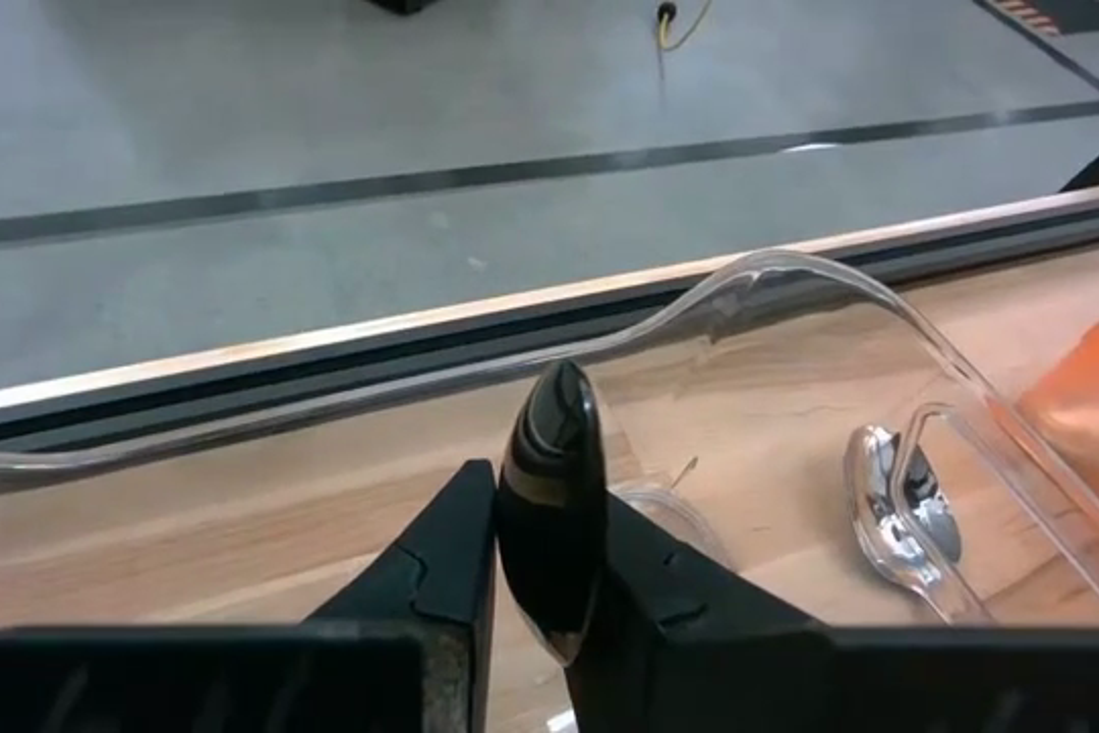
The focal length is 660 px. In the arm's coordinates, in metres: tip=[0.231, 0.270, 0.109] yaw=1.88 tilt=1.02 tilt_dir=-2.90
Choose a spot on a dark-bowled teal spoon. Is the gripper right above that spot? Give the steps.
Dark-bowled teal spoon: at (552, 479)
Where the gripper would land: (518, 487)
Gap right in the image: about -0.001 m
Gap up in the image: about -0.012 m
Image right, in the arm's axes = (cos(yaw), sin(yaw)) = (cos(1.88), sin(1.88)) = (-0.304, 0.953)
Image up, in the arm's axes = (-sin(yaw), cos(yaw)) = (-0.953, -0.304)
Move = gap right * image right + gap up * image up = -0.001 * (-0.304, 0.953) + (-0.012) * (-0.953, -0.304) = (0.012, 0.003) m
New position = tip + move = (0.231, 0.270) + (0.012, 0.003) = (0.243, 0.273) m
Distance to move = sqrt(0.012^2 + 0.003^2) = 0.012 m
Lined up (within 0.02 m)? 0.012 < 0.02, so yes
